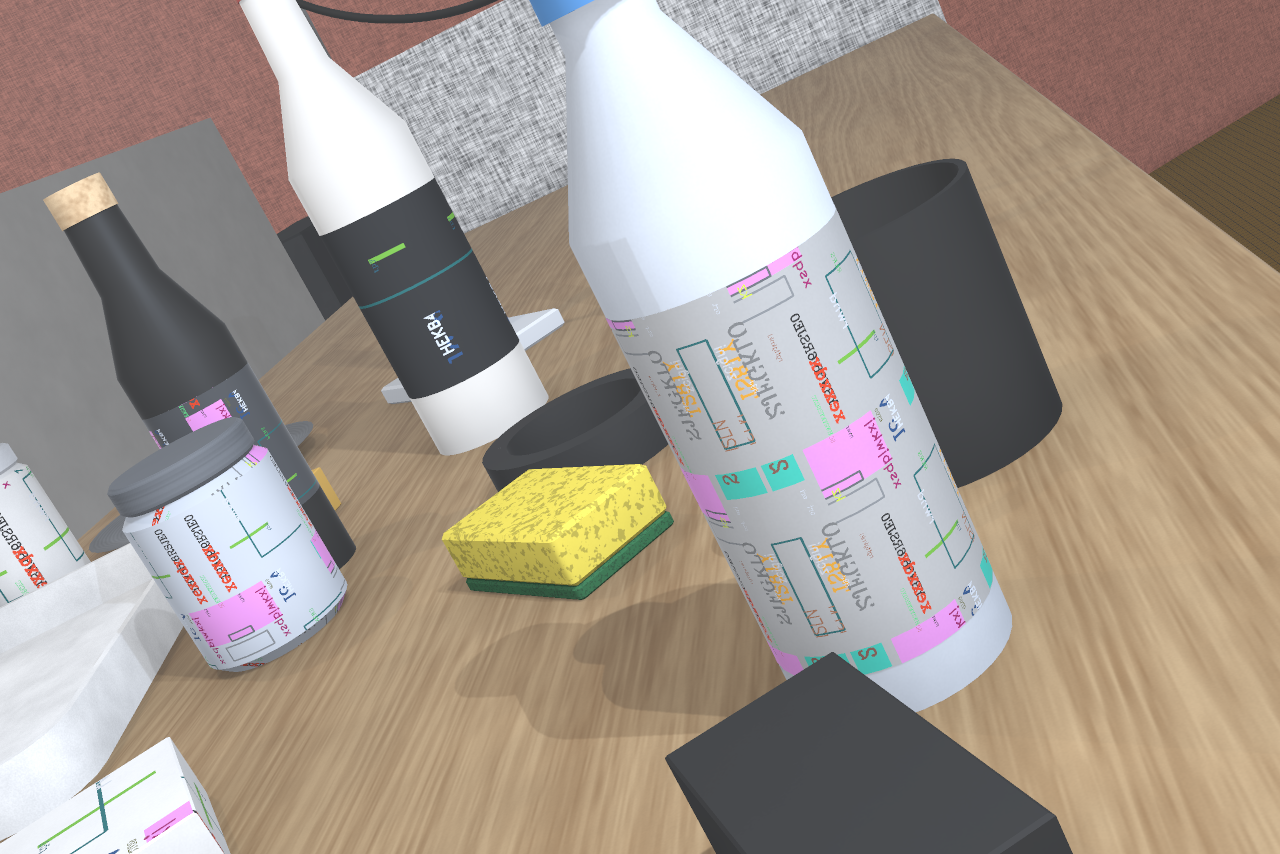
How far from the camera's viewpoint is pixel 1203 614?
340mm

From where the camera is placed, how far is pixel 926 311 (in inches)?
17.65

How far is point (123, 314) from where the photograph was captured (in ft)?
2.20

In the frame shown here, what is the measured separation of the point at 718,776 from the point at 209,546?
372 millimetres

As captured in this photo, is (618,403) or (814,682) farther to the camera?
(618,403)

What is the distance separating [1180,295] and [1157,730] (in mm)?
271

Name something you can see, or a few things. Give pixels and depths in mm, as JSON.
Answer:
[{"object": "jar", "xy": [229, 546], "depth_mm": 611}]

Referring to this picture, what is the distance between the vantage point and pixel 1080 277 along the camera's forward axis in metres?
0.60

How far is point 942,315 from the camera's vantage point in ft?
1.47

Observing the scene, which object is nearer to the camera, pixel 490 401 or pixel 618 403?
pixel 618 403

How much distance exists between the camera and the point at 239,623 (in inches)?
24.37

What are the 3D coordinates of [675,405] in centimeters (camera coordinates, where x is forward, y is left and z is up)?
(34.3, -0.9, 0.5)

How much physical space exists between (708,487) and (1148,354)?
22.4 centimetres

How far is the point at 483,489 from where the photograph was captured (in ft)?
2.39

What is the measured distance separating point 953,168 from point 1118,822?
0.26 metres

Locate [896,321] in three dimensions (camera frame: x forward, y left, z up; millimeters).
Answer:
(449, -85, 35)

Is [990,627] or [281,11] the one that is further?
[281,11]

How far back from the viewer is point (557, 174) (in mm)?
1885
